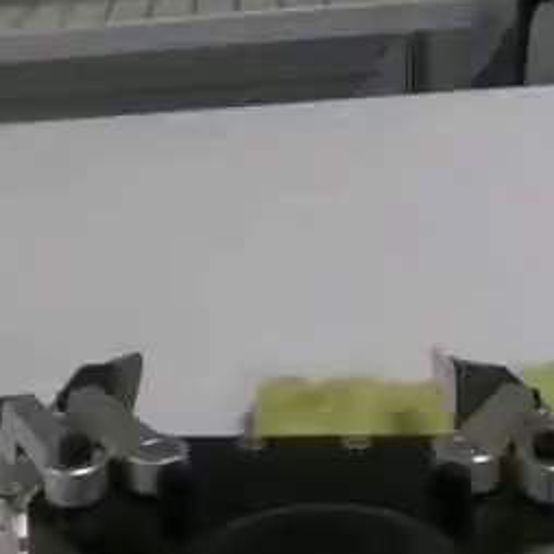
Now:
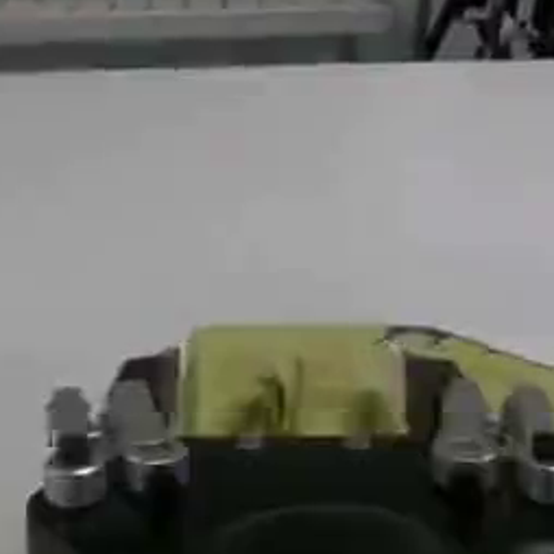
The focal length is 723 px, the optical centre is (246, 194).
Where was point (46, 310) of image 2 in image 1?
out of view
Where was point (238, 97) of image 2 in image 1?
[324, 149]
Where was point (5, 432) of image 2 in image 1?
out of view
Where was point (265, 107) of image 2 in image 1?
[363, 165]
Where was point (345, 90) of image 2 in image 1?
[468, 132]
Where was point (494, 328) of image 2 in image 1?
out of view
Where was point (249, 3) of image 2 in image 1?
out of view
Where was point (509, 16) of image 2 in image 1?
out of view
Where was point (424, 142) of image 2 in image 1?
out of view
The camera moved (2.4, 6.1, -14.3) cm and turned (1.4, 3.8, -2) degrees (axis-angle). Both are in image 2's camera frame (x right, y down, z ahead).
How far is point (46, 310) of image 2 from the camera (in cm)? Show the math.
Match in image 1: out of view, so can't triangulate
Estimated depth ≈ 32.0 cm
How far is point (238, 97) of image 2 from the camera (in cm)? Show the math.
Match in image 1: (324, 149)
Lens distortion: small
Corrected for the turn = (324, 149) rotated by (-1.4, -3.8, 2) degrees = (277, 169)
Disparity in y = 169 - 97 = 72 px
Pixels from centre = 169 - 194 = -25 px
Depth = (focal length × move down - pixels from centre × move ahead) / disparity = (723 × 6.1 - (-25) × (-14.3)) / 72 = (4410.3 - 357.5) / 72 = 4052.8 / 72 = 56.3 cm
